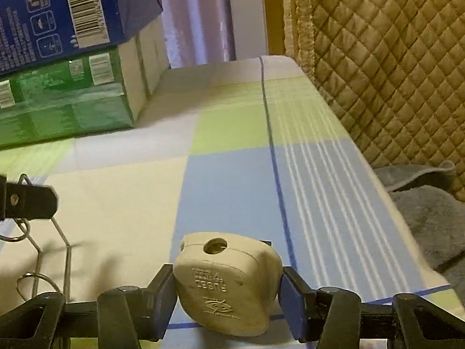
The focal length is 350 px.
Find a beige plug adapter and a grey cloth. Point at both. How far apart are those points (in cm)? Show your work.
Beige plug adapter: pixel (227, 277), depth ≈ 12.3 cm
Grey cloth: pixel (455, 238), depth ≈ 43.5 cm
Offset in the image plane ≈ 33.6 cm
Depth offset = 43.5 - 12.3 = 31.2 cm
Total distance = √(offset in the image plane² + depth offset²) = √(33.6² + 31.2²) = 45.9 cm
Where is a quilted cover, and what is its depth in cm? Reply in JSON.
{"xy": [395, 30], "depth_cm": 45.0}
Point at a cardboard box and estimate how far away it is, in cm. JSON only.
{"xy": [91, 6], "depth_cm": 29.3}
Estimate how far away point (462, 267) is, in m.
0.437
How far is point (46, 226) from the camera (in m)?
0.259
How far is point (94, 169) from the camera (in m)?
0.321
